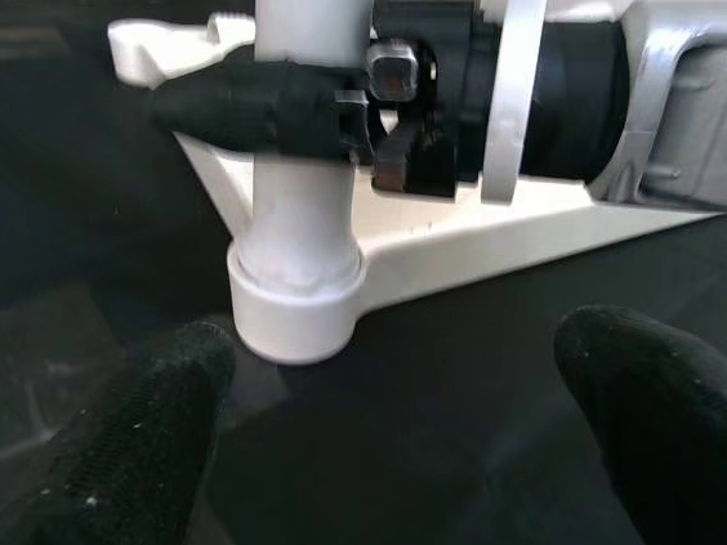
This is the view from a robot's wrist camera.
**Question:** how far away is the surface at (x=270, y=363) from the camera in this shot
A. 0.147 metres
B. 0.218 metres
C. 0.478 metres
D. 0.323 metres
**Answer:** B.

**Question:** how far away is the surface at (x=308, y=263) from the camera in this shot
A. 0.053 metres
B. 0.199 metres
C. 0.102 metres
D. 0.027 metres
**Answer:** B.

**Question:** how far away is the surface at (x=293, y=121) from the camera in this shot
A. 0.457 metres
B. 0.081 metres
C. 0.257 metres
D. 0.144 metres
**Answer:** D.

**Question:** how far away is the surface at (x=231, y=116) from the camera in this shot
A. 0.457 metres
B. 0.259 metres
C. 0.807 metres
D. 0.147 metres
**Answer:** D.

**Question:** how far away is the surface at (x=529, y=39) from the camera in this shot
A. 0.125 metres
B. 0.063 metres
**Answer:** A.

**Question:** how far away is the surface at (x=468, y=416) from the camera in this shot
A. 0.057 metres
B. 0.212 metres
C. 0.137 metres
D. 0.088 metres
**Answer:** B.

